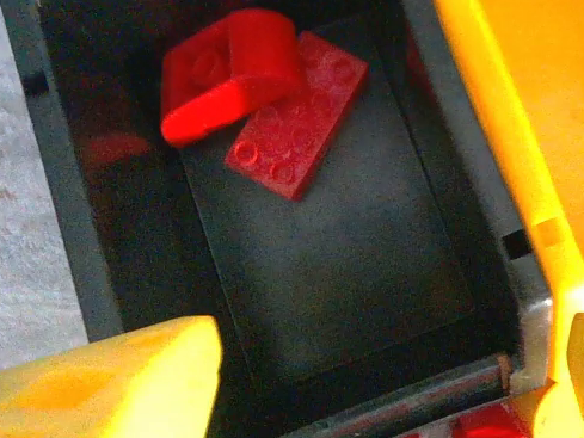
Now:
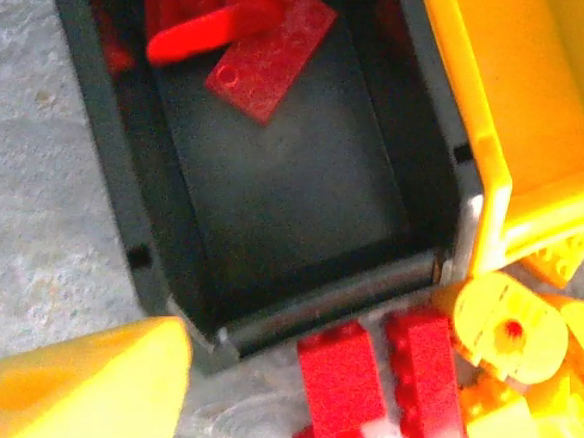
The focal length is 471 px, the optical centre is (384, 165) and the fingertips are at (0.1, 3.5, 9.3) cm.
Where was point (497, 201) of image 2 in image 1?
[572, 303]
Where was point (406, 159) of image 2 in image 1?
[461, 233]
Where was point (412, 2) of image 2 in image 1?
[435, 52]
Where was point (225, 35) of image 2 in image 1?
[239, 107]
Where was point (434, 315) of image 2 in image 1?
[509, 429]
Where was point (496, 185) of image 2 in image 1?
[567, 285]
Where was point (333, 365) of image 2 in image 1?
out of view
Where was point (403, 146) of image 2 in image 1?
[456, 217]
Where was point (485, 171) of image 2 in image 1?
[550, 266]
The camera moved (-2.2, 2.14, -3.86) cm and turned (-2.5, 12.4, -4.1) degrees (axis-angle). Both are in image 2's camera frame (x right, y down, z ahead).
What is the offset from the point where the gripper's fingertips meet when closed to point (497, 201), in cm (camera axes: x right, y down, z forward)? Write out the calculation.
In image 1: (572, 303)
Lens distortion: small
Without the rotation = (572, 303) rotated by (2.5, -12.4, 4.1) degrees = (452, 282)
Disparity in y = 282 − 201 = 81 px
Pixels from centre = 282 − 165 = 117 px
Depth = (focal length × move down − pixels from centre × move ahead) / disparity = (471 × 2.14 − 117 × (-3.86)) / 81 = (1007.94 − (-451.62)) / 81 = 1459.56 / 81 = 18.0 cm
Right of the camera = (x − centre x) × depth / focal length = (497 − 384) × 18.0 / 471 = 4.3 cm
Down from the camera = (y − centre y) × depth / focal length = (201 − 165) × 18.0 / 471 = 1.4 cm
From the fingertips = (right, down, depth) − fingertips = (4.3, 1.4, 18.0) − (0.1, 3.5, 9.3) = (4.2, -2.1, 8.7) cm
Between the fingers? no
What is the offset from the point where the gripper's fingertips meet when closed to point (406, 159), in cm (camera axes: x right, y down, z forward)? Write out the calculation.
In image 1: (461, 233)
Lens distortion: small
Without the rotation = (461, 233) rotated by (2.5, -12.4, 4.1) degrees = (354, 213)
Disparity in y = 213 − 159 = 54 px
Pixels from centre = 213 − 165 = 48 px
Depth = (focal length × move down − pixels from centre × move ahead) / disparity = (471 × 2.14 − 48 × (-3.86)) / 54 = (1007.94 − (-185.28)) / 54 = 1193.22 / 54 = 22.1 cm
Right of the camera = (x − centre x) × depth / focal length = (406 − 384) × 22.1 / 471 = 1.0 cm
Down from the camera = (y − centre y) × depth / focal length = (159 − 165) × 22.1 / 471 = -0.3 cm
From the fingertips = (right, down, depth) − fingertips = (1.0, -0.3, 22.1) − (0.1, 3.5, 9.3) = (0.9, -3.8, 12.8) cm
Between the fingers? no
